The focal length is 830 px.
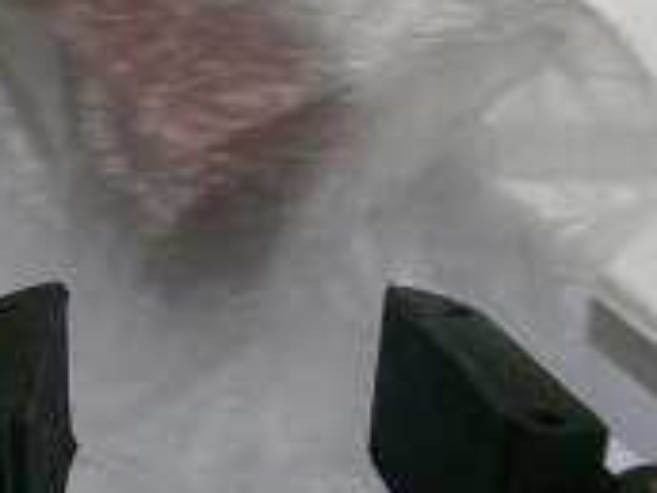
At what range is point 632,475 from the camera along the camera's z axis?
0.08 m

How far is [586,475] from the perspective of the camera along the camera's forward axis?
0.08 meters

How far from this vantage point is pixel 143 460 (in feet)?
0.60

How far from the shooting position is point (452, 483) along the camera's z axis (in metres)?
0.09

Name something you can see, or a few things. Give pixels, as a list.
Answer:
- film [166,74]

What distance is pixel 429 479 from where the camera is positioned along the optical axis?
91mm

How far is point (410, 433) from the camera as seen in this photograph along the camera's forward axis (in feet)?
0.31

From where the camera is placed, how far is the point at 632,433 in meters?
0.22
